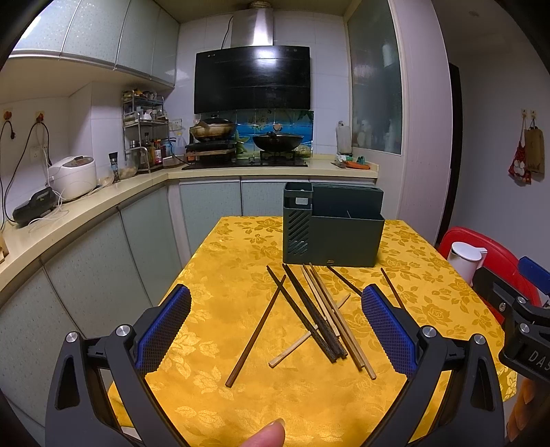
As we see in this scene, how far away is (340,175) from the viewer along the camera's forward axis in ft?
3.518

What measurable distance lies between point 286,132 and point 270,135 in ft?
1.496

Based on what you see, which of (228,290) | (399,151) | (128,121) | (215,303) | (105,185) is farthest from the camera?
(128,121)

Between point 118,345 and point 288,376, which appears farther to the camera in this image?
point 288,376

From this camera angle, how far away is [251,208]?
1.161 metres

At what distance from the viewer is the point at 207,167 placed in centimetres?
113.5

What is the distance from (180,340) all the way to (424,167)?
3.536 feet

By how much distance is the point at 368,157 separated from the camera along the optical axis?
1.171 m

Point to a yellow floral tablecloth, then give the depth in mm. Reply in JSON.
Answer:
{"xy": [220, 275], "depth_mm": 416}

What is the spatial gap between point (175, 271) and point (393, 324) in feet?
4.500

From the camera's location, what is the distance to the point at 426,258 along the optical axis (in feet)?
1.469

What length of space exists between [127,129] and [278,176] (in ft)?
3.547

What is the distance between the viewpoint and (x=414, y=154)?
754 mm

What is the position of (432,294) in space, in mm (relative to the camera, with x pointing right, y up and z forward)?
(321, -135, 327)

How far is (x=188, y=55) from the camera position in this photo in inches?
47.34

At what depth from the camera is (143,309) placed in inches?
32.64

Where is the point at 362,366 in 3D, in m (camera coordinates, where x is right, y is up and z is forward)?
(0.114, -0.180, 0.216)

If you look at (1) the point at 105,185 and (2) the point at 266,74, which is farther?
(2) the point at 266,74
